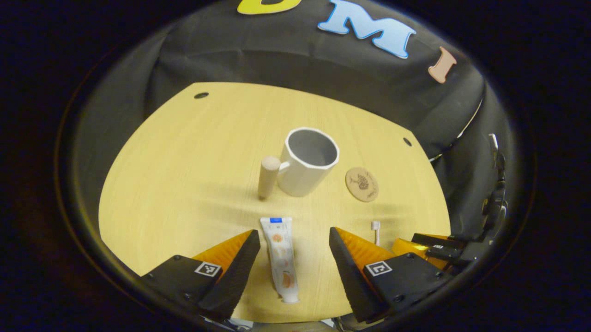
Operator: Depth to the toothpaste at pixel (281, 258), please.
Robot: It's 195 millimetres away.
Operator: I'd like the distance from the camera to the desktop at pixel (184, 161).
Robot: It's about 271 millimetres away.
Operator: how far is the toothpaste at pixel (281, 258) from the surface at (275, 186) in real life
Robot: It's about 157 millimetres.
